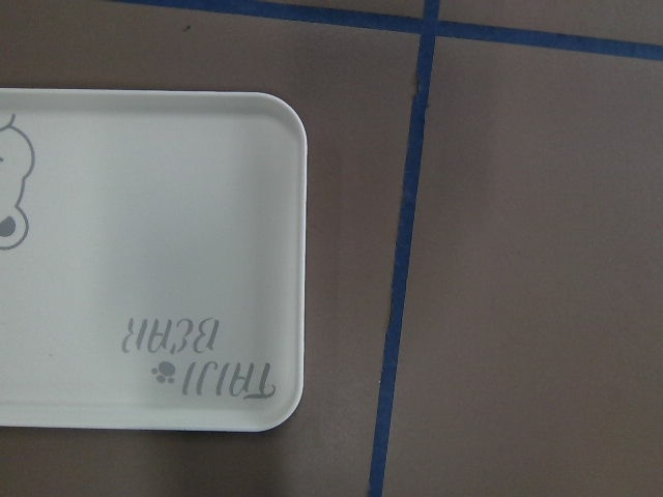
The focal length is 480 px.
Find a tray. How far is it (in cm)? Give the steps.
Position in the image: (152, 206)
Endpoints: (148, 428), (153, 91)
Apparent span = sqrt((153 - 148)^2 + (428 - 91)^2) = 337 px
Real span: about 22.7 cm
Depth = focal length * real span / apparent span = 480 * 22.7 / 337 = 32.3 cm
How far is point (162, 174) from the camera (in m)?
0.322
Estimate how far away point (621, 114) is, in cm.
32.4
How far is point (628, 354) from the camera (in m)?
0.334
